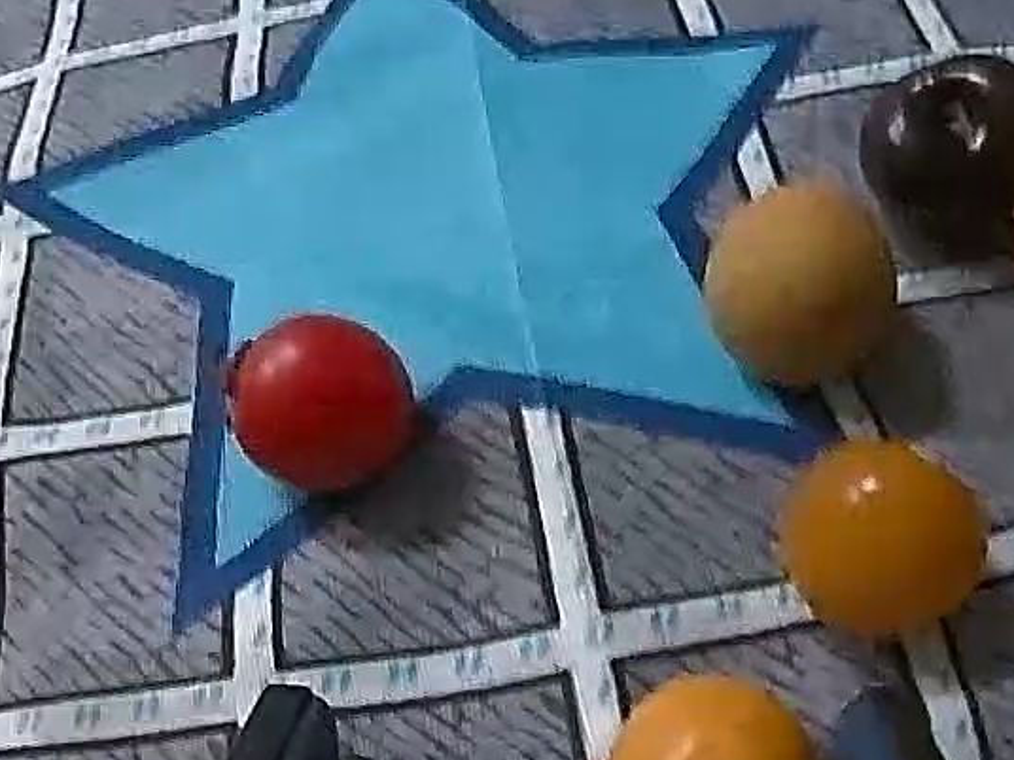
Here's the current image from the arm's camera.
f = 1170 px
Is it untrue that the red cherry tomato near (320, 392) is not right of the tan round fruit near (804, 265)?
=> no
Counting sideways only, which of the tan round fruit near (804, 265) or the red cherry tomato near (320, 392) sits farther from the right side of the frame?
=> the red cherry tomato
